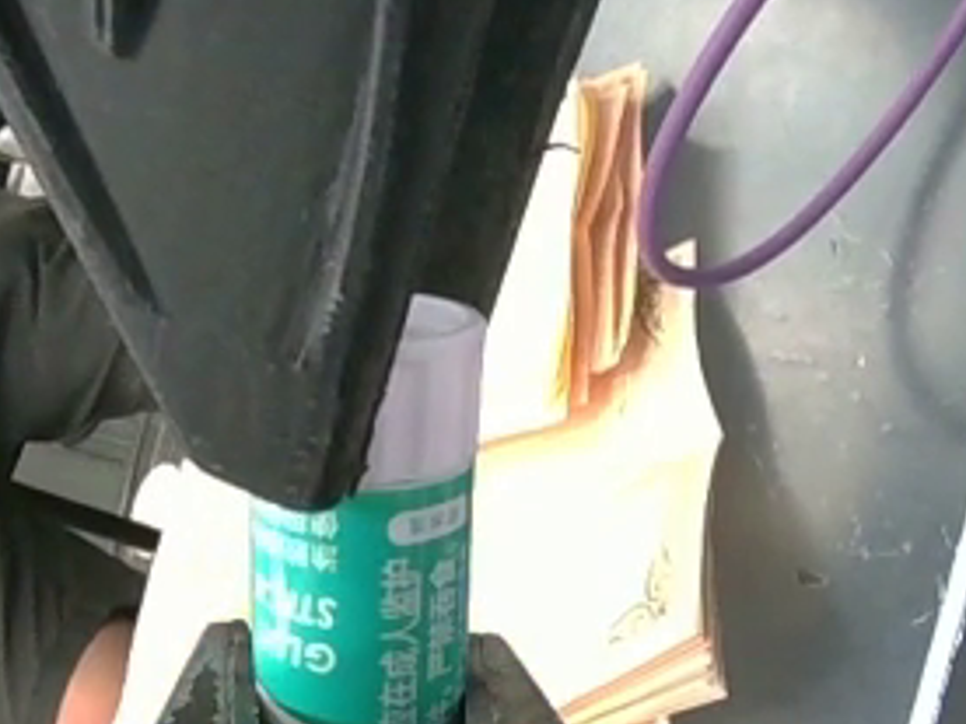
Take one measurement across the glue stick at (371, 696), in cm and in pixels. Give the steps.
Real size ≈ 1.7 cm
Opposite edges: (259, 691), (459, 700)
Size in pixels = √((459 − 259)² + (700 − 691)²) = 200 px
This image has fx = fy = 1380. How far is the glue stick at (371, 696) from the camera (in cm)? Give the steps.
Distance = focal length × real size / size in pixels = 1380 × 1.7 / 200 = 11.7 cm
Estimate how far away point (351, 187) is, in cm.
8.9
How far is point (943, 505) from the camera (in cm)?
43.3
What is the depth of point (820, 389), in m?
0.479
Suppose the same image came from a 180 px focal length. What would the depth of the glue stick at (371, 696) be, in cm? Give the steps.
Distance = focal length × real size / size in pixels = 180 × 1.7 / 200 = 1.5 cm
